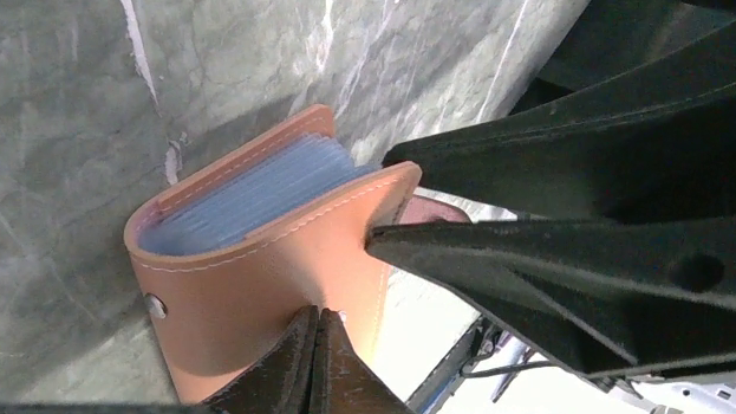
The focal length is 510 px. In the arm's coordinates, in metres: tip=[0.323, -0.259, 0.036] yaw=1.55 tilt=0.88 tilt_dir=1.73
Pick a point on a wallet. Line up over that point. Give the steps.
Wallet: at (246, 240)
Going straight down, the gripper lands at: (253, 273)
Error right in the image ≈ -0.019 m
Error up in the image ≈ 0.041 m
Image right, in the arm's axes = (cos(yaw), sin(yaw)) = (cos(1.55), sin(1.55)) = (0.021, 1.000)
Image up, in the arm's axes = (-sin(yaw), cos(yaw)) = (-1.000, 0.021)
Move = error right · image right + error up · image up = -0.019 · (0.021, 1.000) + 0.041 · (-1.000, 0.021) = (-0.041, -0.018) m
New position = tip + move = (0.323, -0.259) + (-0.041, -0.018) = (0.282, -0.277) m
Length of the move = √((-0.041)² + (-0.018)²) = 0.045 m
Lined up before moving (within 0.02 m)? 0.045 ≥ 0.02, so no
